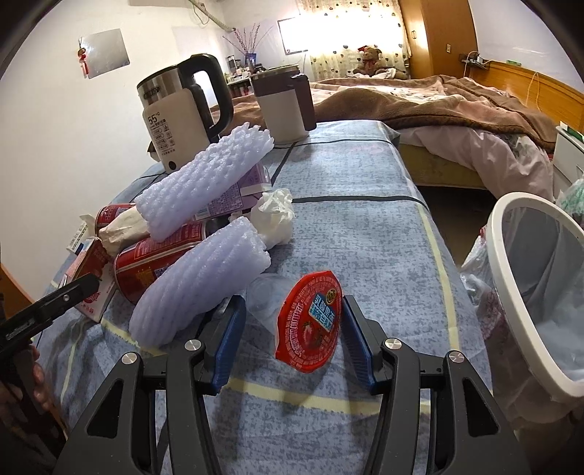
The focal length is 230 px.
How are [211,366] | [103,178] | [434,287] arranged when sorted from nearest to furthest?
[211,366]
[434,287]
[103,178]

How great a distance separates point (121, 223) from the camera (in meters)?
0.14

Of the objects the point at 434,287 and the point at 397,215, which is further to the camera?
the point at 397,215

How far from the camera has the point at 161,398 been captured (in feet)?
0.32

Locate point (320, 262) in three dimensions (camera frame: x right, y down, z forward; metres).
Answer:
(0.021, 0.011, 0.156)

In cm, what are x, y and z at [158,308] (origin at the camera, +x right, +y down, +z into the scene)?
(-7.2, 3.4, 10.4)

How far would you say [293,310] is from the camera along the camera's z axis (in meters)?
0.09

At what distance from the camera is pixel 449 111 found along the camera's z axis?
487mm

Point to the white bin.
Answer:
(525, 292)

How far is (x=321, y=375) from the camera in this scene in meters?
0.10

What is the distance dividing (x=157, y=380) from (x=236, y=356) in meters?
0.06

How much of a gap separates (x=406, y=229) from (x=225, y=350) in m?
0.15

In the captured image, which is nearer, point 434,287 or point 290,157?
point 434,287

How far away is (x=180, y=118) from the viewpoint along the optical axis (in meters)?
0.33

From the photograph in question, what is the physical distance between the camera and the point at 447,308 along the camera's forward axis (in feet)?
0.35

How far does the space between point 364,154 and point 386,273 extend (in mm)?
188

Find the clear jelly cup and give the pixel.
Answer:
(304, 323)

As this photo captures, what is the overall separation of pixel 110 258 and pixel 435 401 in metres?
0.27

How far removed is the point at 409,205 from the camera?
17.6cm
